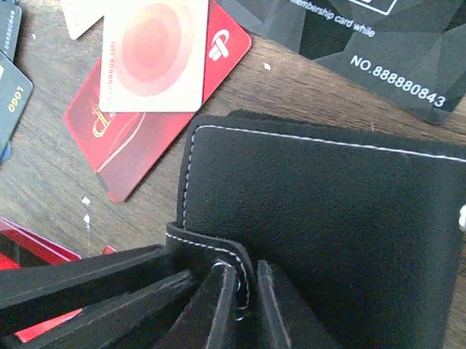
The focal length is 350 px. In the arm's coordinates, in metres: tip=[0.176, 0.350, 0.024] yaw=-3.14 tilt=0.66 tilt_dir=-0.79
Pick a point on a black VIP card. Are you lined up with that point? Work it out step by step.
Black VIP card: at (406, 20)
Going straight down, the gripper lands at: (248, 287)
Offset right in the image ≈ 0.038 m
Offset up in the image ≈ 0.077 m
Image right, in the arm's axes = (cos(yaw), sin(yaw)) = (cos(-3.14), sin(-3.14)) = (-1.000, -0.002)
Image up, in the arm's axes = (-sin(yaw), cos(yaw)) = (0.002, -1.000)
Move = offset right × image right + offset up × image up = 0.038 × (-1.000, -0.002) + 0.077 × (0.002, -1.000) = (-0.038, -0.077) m
Goal = tip + move = (0.176, 0.350) + (-0.038, -0.077) = (0.138, 0.273) m
Distance to move = √((-0.038)² + (-0.077)²) = 0.086 m
Lined up (within 0.02 m)? 0.086 ≥ 0.02, so no
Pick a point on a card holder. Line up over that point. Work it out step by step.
Card holder: at (356, 212)
Going straight down, the gripper lands at: (248, 287)
Offset right in the image ≈ 0.027 m
Offset up in the image ≈ 0.021 m
Image right, in the arm's axes = (cos(yaw), sin(yaw)) = (cos(-3.14), sin(-3.14)) = (-1.000, -0.002)
Image up, in the arm's axes = (-sin(yaw), cos(yaw)) = (0.002, -1.000)
Move = offset right × image right + offset up × image up = 0.027 × (-1.000, -0.002) + 0.021 × (0.002, -1.000) = (-0.027, -0.021) m
Goal = tip + move = (0.176, 0.350) + (-0.027, -0.021) = (0.149, 0.329) m
Distance to move = √((-0.027)² + (-0.021)²) = 0.034 m
Lined up to begin with (within 0.02 m)? 0.034 ≥ 0.02, so no
